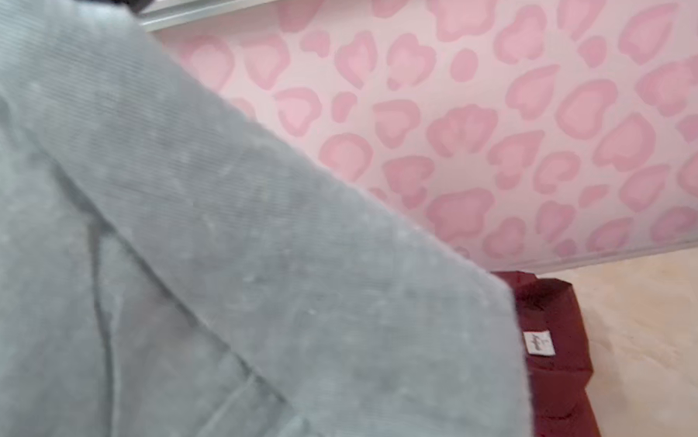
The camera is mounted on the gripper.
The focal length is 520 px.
Need depth of point 102,339 from the camera. Give it in cm. Format: JSON
=> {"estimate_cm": 7.4}
Distance of point 657,407 from camera < 90 cm? Format: JSON
=> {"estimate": true}
What distance is point 562,372 from the camera at in cm? Format: JSON
=> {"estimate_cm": 57.0}
How far back from the lens is point 468,64 in cm? Format: JSON
=> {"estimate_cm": 72.5}
